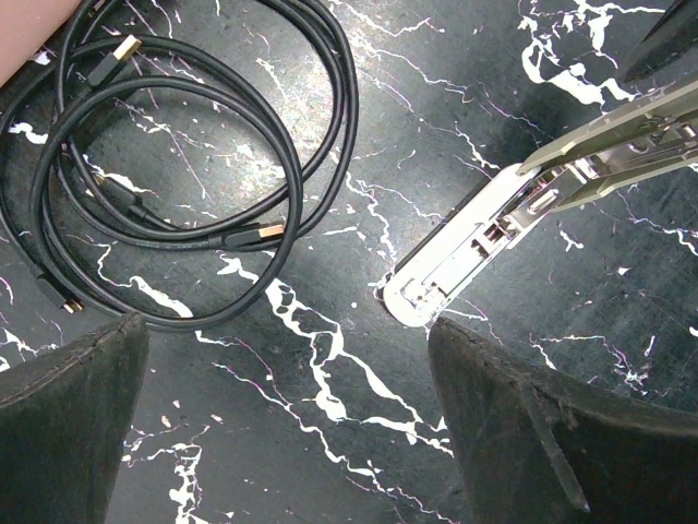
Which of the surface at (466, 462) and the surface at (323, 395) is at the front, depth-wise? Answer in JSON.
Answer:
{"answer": "surface at (466, 462)"}
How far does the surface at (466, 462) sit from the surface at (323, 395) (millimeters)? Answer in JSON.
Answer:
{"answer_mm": 149}
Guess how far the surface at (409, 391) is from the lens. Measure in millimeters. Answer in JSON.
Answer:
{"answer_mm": 268}
